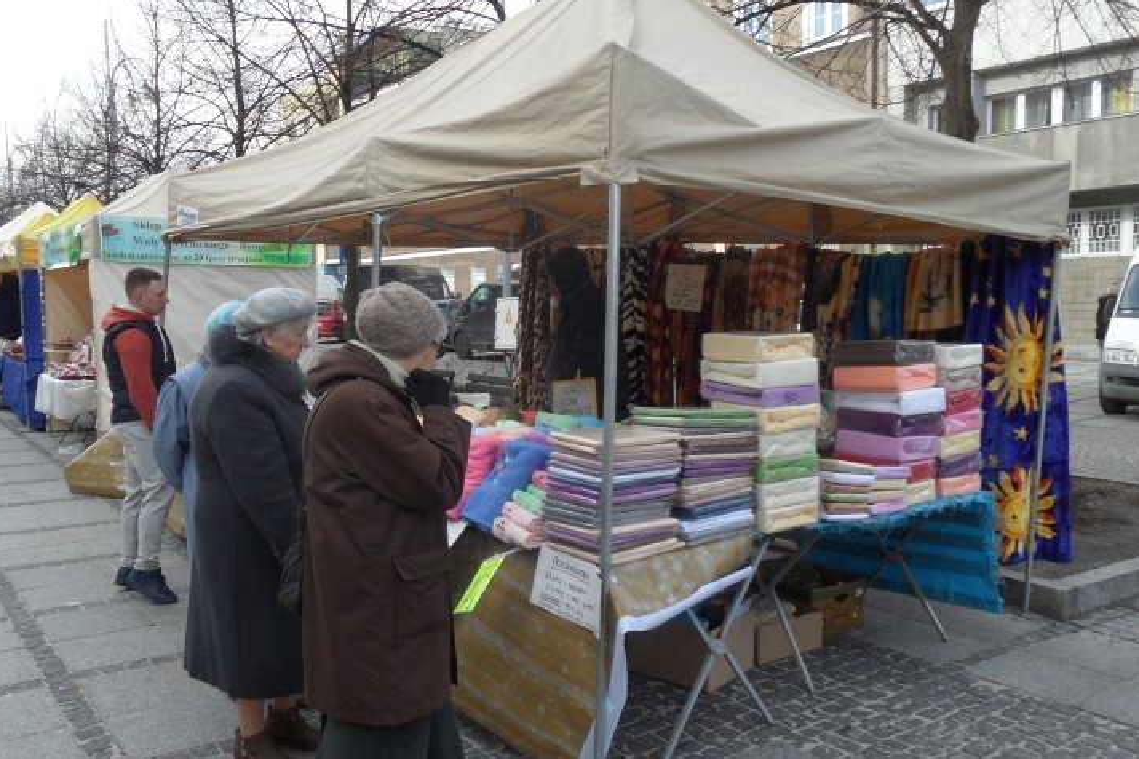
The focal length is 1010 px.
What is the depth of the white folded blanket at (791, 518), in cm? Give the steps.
Endpoints: (755, 522), (819, 514)
Actual size: about 24.6 cm
Apparent size = sqrt((819 - 755)^2 + (522 - 514)^2) = 64 px
Depth = focal length * actual size / apparent size = 1010 * 24.6 / 64 = 388.2 cm
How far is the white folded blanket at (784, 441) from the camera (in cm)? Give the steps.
Endpoints: (757, 447), (817, 440)
Actual size: about 22.6 cm
Apparent size = sqrt((817 - 757)^2 + (447 - 440)^2) = 60 px
Depth = focal length * actual size / apparent size = 1010 * 22.6 / 60 = 380.4 cm
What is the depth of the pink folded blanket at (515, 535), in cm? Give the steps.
Endpoints: (493, 524), (541, 546)
Actual size: about 18.1 cm
Apparent size = sqrt((541 - 493)^2 + (546 - 524)^2) = 53 px
Depth = focal length * actual size / apparent size = 1010 * 18.1 / 53 = 344.9 cm
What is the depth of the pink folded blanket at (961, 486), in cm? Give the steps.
Endpoints: (936, 488), (981, 482)
Actual size: about 20.3 cm
Apparent size = sqrt((981 - 936)^2 + (488 - 482)^2) = 45 px
Depth = focal length * actual size / apparent size = 1010 * 20.3 / 45 = 455.6 cm
